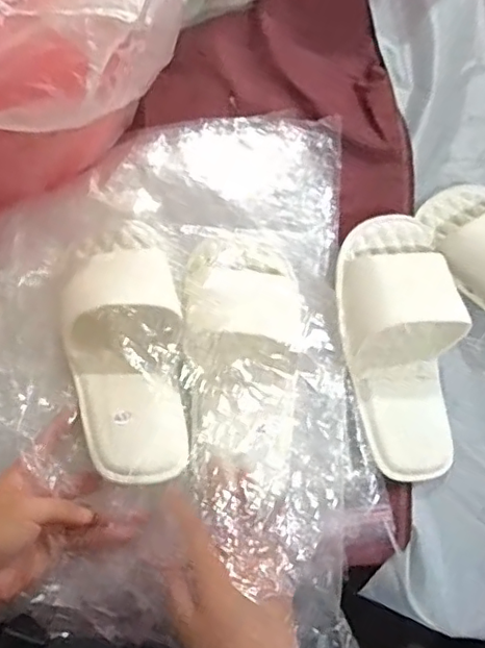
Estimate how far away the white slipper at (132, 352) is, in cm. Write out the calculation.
Edges: (116, 247), (131, 486)
Actual size across the view ≈ 18.7 cm
Size in the image = √((131 − 116)² + (486 − 247)²) = 239 px
Focal length ≈ 600 px
Depth = focal length × actual size / size in the image = 600 × 18.7 / 239 = 46.9 cm
